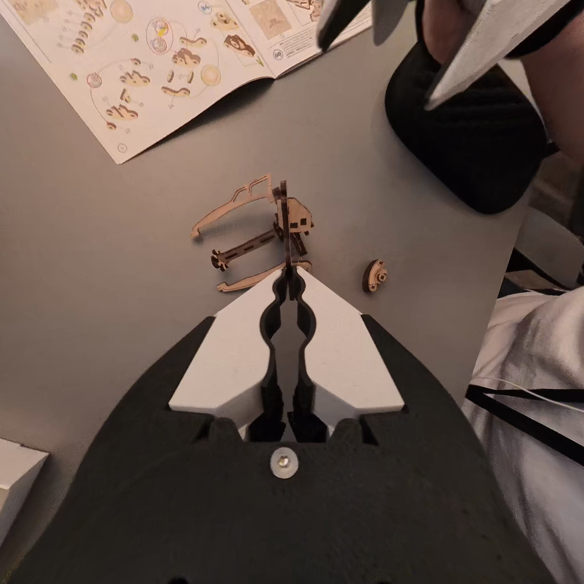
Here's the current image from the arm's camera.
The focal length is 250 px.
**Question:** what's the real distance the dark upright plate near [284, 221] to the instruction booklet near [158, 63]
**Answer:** 17.5 cm.

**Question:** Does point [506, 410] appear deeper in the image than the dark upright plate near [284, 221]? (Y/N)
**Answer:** Y.

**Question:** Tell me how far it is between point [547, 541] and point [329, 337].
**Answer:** 24.5 cm.

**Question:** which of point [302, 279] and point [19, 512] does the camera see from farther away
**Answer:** Point [19, 512].

